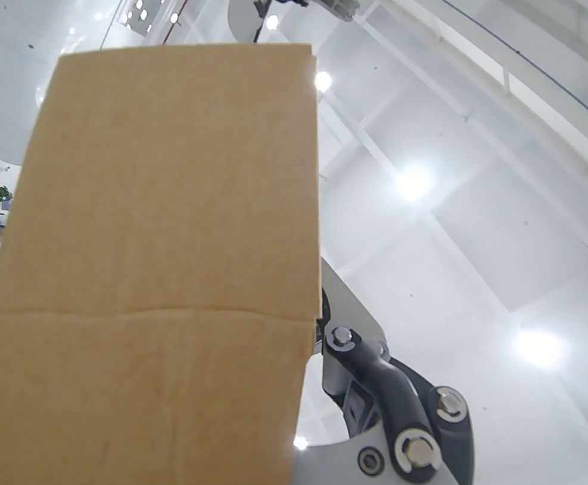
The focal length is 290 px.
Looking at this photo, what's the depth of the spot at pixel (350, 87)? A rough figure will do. 5.0 metres
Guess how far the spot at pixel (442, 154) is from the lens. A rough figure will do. 4.2 metres
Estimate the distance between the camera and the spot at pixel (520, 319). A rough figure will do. 3.3 metres
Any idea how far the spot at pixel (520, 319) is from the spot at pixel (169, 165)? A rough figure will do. 4.5 metres
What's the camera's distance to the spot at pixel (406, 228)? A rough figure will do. 4.2 metres
